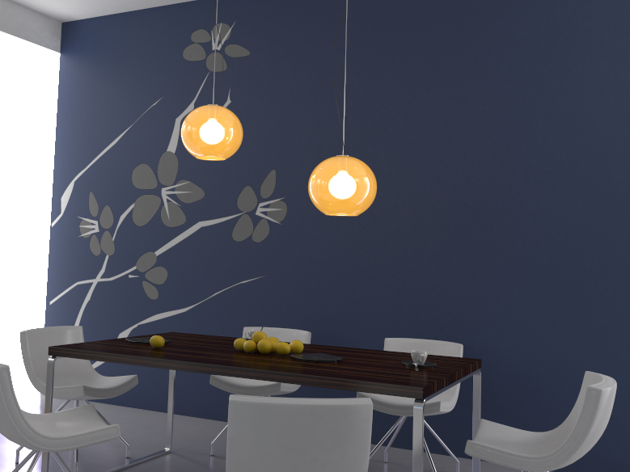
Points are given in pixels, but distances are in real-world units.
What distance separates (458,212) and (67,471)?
119 inches

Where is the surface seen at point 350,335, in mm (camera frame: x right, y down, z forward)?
(258, 731, 5315)

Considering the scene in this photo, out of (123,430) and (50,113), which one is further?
(50,113)

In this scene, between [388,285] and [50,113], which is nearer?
[388,285]

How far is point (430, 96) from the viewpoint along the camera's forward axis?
5.15 meters

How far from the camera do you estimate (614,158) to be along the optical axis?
4638mm

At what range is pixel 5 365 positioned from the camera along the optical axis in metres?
2.98

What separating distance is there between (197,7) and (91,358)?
11.5 feet

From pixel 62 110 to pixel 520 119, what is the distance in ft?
13.6

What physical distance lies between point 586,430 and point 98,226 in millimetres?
4596

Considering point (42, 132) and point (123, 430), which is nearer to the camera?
point (123, 430)

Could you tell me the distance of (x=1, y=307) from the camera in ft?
21.2

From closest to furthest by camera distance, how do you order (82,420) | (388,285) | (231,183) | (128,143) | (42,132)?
(82,420), (388,285), (231,183), (128,143), (42,132)

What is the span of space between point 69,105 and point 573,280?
4.64m

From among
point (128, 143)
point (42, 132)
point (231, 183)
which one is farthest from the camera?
point (42, 132)

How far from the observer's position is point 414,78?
205 inches

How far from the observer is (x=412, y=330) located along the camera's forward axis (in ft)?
16.8

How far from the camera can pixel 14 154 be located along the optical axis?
21.5ft

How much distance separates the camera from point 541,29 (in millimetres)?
4857

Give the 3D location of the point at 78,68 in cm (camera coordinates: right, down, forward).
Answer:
(-221, -157, 656)

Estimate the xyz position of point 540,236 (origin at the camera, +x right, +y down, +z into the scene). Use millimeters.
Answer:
(1480, 0, 4800)

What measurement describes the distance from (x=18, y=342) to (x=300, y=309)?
9.70ft

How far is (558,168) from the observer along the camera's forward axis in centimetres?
477
